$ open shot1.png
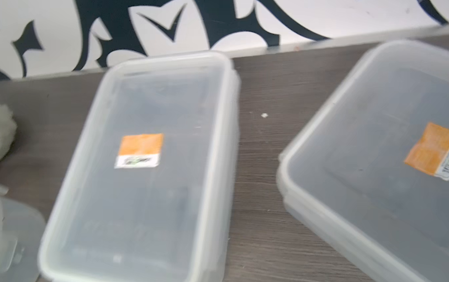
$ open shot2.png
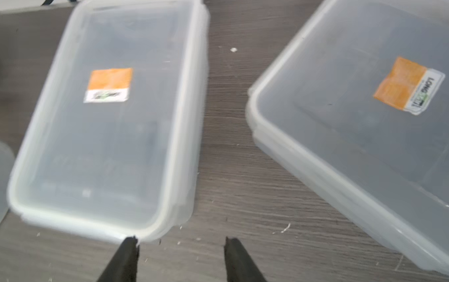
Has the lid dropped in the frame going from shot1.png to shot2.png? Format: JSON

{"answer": "no"}

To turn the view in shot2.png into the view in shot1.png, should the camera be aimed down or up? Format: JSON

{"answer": "up"}

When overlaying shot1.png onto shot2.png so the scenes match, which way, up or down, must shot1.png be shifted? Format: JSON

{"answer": "up"}

